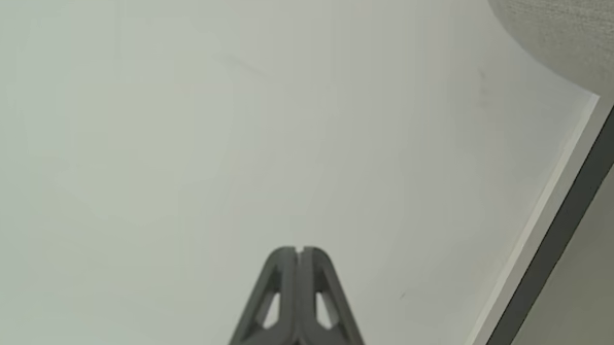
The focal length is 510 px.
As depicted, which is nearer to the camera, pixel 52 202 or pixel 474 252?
pixel 52 202

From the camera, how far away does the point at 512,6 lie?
354 millimetres

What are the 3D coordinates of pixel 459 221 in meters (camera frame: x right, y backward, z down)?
(0.194, -0.639, 0.063)

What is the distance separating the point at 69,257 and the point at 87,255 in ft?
0.070

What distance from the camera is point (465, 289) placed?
678 mm

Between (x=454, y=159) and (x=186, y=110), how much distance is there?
0.316 meters

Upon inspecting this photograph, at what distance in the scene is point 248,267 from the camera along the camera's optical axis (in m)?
0.629

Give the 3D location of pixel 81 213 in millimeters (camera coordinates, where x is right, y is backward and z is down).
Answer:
(-265, -582, 48)

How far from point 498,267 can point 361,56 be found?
343mm

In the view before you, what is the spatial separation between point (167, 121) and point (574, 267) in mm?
558

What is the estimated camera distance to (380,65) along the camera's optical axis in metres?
0.561

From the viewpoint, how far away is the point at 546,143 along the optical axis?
24.21 inches

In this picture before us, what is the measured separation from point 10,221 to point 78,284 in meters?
0.109

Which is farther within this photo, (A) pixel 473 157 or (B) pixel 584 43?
(A) pixel 473 157

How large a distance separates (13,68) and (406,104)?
41.7 centimetres

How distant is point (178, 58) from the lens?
53.5cm

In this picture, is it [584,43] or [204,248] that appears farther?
[204,248]

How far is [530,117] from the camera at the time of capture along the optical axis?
60.1 cm

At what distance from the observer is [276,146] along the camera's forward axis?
0.579 m

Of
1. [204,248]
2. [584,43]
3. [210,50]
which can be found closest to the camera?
[584,43]

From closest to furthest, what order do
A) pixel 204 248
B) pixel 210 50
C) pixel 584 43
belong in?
pixel 584 43
pixel 210 50
pixel 204 248

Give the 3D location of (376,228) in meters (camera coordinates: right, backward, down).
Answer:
(0.086, -0.629, 0.070)

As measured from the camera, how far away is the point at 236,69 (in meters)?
0.546
